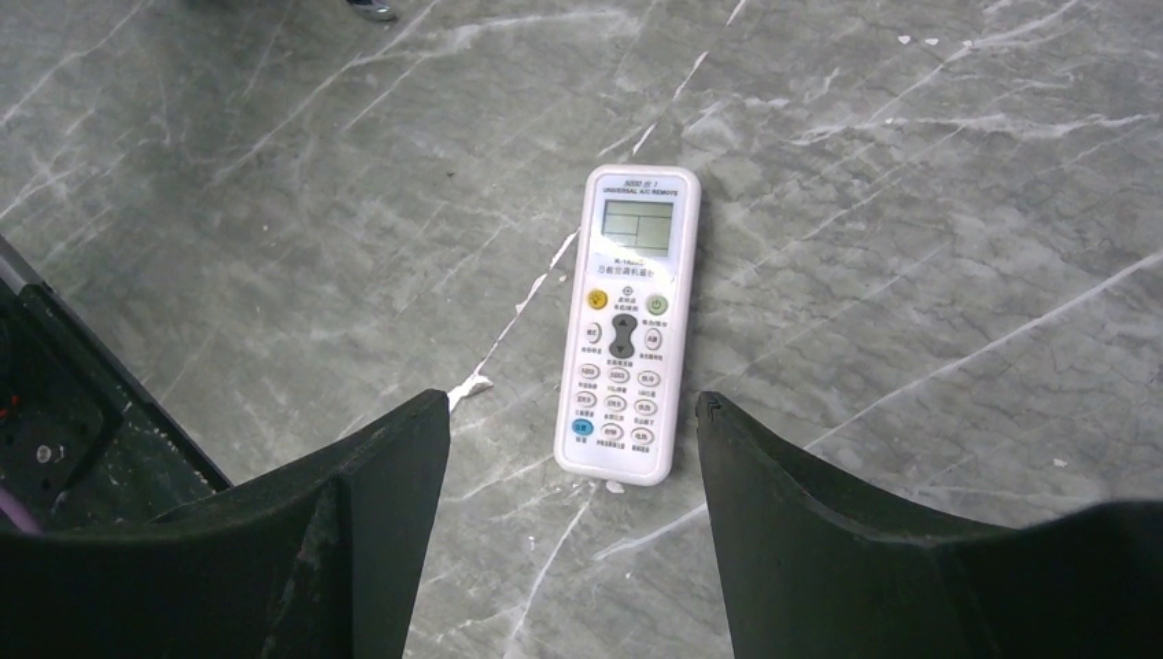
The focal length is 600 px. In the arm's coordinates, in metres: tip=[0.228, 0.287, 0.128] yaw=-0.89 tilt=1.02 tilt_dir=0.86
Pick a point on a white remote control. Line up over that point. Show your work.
White remote control: pixel (639, 213)
Going straight down, the gripper lands at: (643, 400)
Error right in the picture ≈ -0.001 m
Error up in the picture ≈ 0.077 m
Picture right, in the arm's axes = (cos(yaw), sin(yaw)) = (cos(-0.89), sin(-0.89)) = (0.629, -0.777)
Picture up, in the arm's axes = (-sin(yaw), cos(yaw)) = (0.777, 0.629)
Move = error right × picture right + error up × picture up = -0.001 × (0.629, -0.777) + 0.077 × (0.777, 0.629) = (0.059, 0.049) m
Goal = tip + move = (0.228, 0.287) + (0.059, 0.049) = (0.287, 0.336) m
Distance to move = √(0.059² + 0.049²) = 0.077 m
Lined up before moving (within 0.02 m)? 0.077 ≥ 0.02, so no
